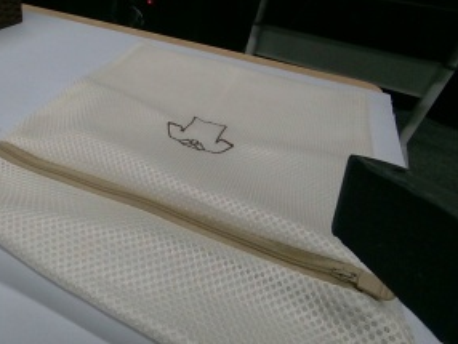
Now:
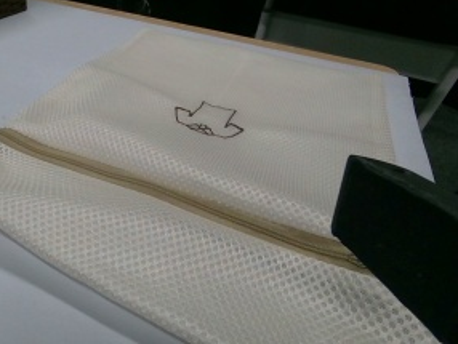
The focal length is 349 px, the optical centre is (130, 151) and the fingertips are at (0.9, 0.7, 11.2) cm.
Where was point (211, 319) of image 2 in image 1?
[201, 332]
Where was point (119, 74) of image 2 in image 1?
[113, 88]
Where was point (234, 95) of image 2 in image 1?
[225, 110]
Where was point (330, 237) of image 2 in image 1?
[315, 251]
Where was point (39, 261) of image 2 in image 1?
[34, 274]
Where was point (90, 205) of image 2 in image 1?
[85, 220]
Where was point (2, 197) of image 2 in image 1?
out of view
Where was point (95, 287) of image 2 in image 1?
[89, 300]
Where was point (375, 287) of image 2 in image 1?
[356, 300]
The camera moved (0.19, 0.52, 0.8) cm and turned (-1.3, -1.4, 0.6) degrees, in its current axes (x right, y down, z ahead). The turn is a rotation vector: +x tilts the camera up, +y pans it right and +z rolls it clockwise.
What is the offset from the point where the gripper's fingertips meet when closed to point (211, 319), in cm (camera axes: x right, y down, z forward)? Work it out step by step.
Same point in image 1: (201, 332)
Lens distortion: small
Without the rotation = (201, 332) rotated by (1.3, 1.4, -0.6) degrees = (211, 322)
Disparity in y = 322 − 319 = 3 px, too small to triangulate
Depth by eye ≈ 16.3 cm
Right of the camera = (x − centre x) × depth / focal length = (211 − 130) × 16.3 / 349 = 3.8 cm
Down from the camera = (y − centre y) × depth / focal length = (319 − 151) × 16.3 / 349 = 7.8 cm
Offset = (right, down, depth) − fingertips = (3.8, 7.8, 16.3) − (0.9, 0.7, 11.2) = (2.9, 7.1, 5.1) cm
Between the fingers? no
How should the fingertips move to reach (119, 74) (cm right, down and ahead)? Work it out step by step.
Same point in image 1: (113, 88)
Lens distortion: small
Without the rotation = (113, 88) rotated by (1.3, 1.4, -0.6) degrees = (121, 80)
Disparity in y = 80 − 74 = 6 px, too small to triangulate
Depth by eye ≈ 36.3 cm
Right of the camera = (x − centre x) × depth / focal length = (119 − 130) × 36.3 / 349 = -1.1 cm
Down from the camera = (y − centre y) × depth / focal length = (74 − 151) × 36.3 / 349 = -8.0 cm
Offset = (right, down, depth) − fingertips = (-1.1, -8.0, 36.3) − (0.9, 0.7, 11.2) = (-2.0, -8.7, 25.1) cm
Between the fingers? no
